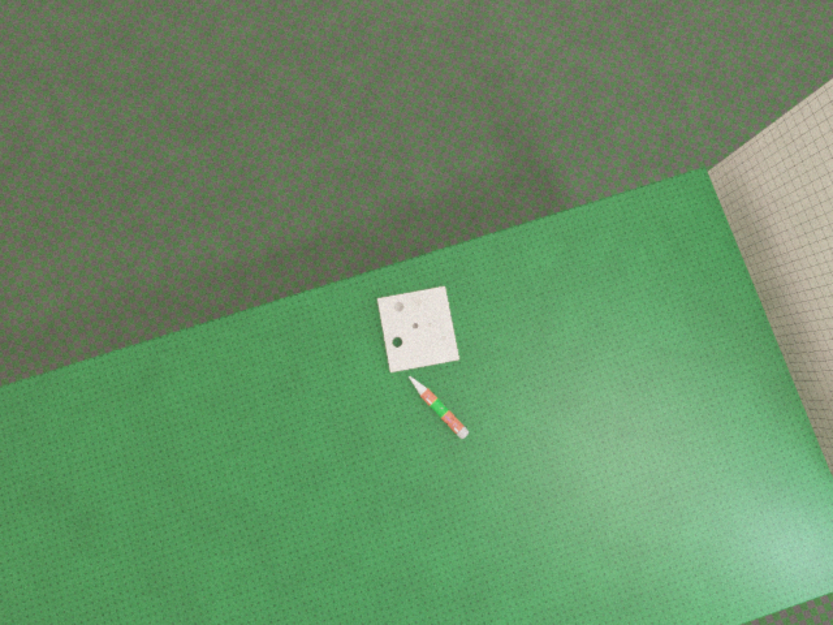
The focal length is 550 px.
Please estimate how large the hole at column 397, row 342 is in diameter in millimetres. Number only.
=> 15
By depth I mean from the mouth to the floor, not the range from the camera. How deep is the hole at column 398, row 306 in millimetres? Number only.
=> 8
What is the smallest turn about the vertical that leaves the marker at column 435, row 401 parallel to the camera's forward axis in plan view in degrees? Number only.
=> 43
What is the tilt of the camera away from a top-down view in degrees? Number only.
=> 8
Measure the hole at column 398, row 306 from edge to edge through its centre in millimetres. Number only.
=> 13
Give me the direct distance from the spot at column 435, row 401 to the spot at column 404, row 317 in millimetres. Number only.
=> 117
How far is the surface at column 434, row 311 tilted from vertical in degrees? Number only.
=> 90
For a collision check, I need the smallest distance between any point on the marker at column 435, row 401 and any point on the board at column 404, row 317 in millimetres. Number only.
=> 9
